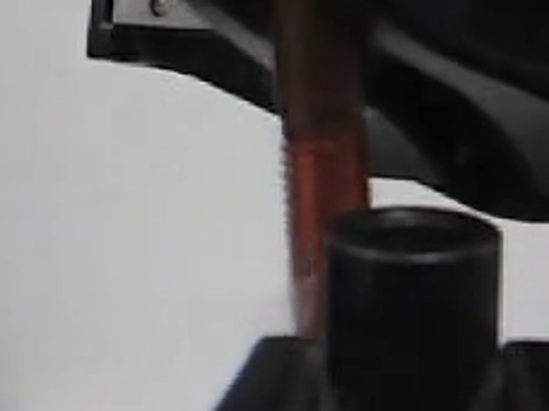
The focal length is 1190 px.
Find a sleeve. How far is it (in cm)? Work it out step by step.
Pixel: (410, 388)
Edges: (328, 398), (487, 398)
Size in pixels = 487 − 328 = 159 px
Real size ≈ 1.4 cm
Distance from the camera = focal length × real size ÷ size in pixels = 1190 × 1.4 ÷ 159 = 10.5 cm
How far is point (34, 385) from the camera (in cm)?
83.3
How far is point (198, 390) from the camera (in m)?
0.79
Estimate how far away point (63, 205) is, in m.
0.80
